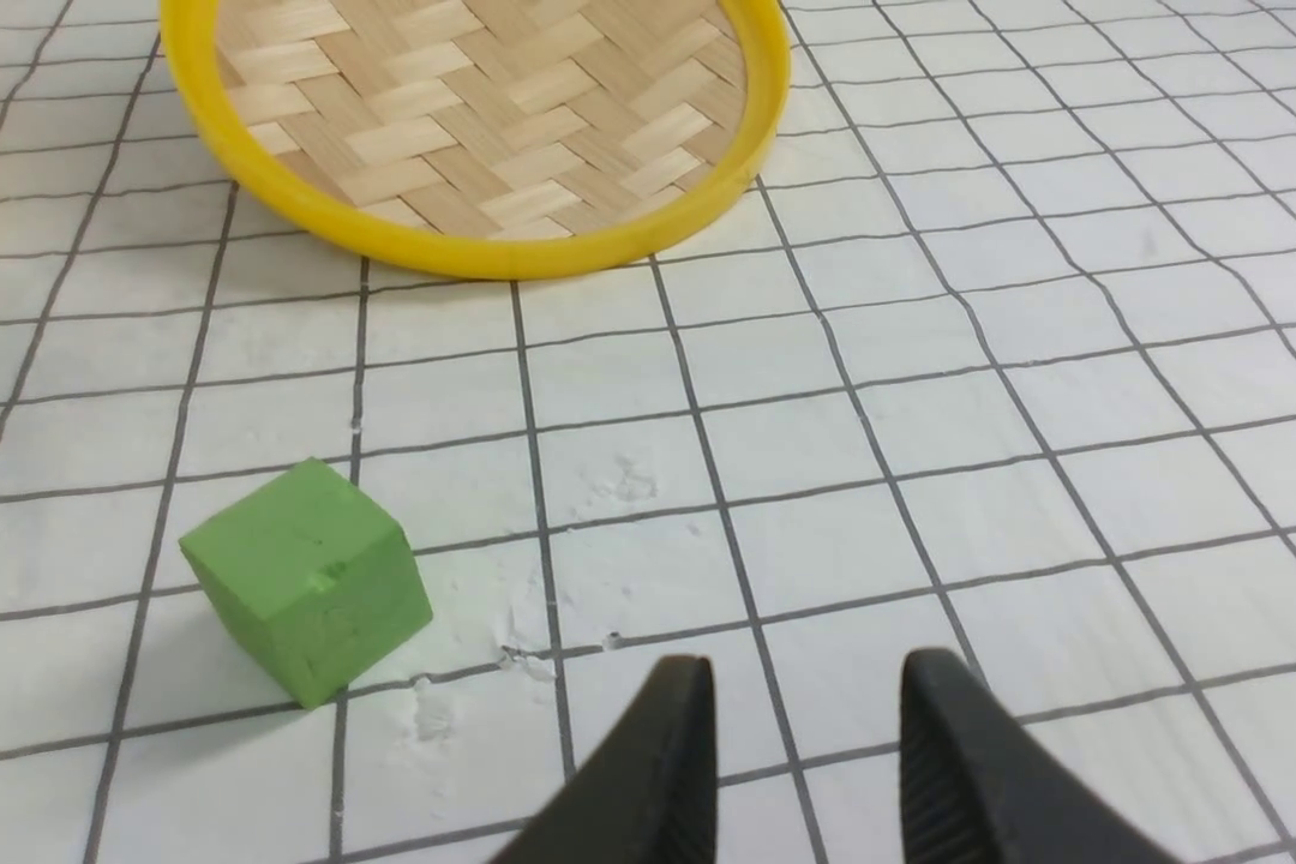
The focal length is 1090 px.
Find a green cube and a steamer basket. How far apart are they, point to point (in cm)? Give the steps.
Green cube: at (301, 562), depth: about 23.0 cm
Steamer basket: at (499, 139), depth: about 40.4 cm
Gap across the image: about 13.9 cm
Depth gap = 40.4 - 23.0 = 17.4 cm
Total distance = sqrt(gap across the image^2 + depth gap^2) = sqrt(13.9^2 + 17.4^2) = 22.3 cm
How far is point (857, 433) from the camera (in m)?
0.315
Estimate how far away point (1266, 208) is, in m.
0.410
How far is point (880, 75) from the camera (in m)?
0.485
